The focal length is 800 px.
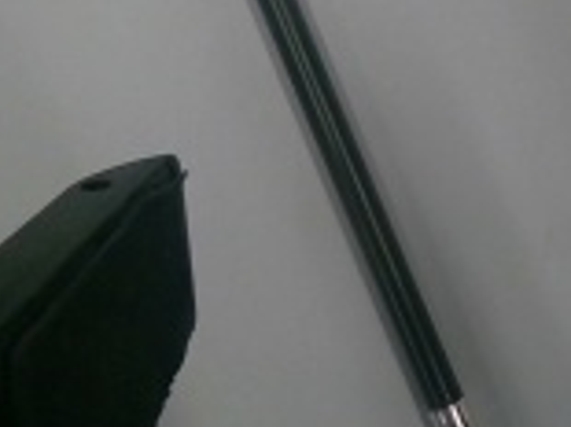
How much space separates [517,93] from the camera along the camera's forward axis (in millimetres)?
159

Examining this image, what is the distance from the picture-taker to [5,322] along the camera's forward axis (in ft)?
0.218

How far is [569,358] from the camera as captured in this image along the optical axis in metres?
0.161

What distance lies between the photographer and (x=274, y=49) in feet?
0.541

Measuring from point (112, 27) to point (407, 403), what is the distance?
0.097 meters

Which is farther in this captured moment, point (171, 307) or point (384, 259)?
point (384, 259)

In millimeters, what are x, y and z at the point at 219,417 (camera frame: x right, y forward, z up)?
(-12, 170, -41)

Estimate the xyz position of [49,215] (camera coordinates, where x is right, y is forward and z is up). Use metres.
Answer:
(-0.022, 0.085, 0.000)

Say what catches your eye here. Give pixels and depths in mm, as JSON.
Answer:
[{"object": "brush", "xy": [359, 196], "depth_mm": 163}]

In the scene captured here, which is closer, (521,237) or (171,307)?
(171,307)

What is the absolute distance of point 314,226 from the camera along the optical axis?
0.166 m

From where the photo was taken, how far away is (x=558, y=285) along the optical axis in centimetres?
16.0

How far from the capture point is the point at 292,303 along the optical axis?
16.7 cm

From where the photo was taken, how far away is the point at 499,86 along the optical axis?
0.160 m

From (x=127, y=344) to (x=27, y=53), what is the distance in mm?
105

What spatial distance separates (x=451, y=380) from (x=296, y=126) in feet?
0.199

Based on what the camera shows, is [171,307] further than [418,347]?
No

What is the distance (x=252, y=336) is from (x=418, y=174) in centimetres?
4.7
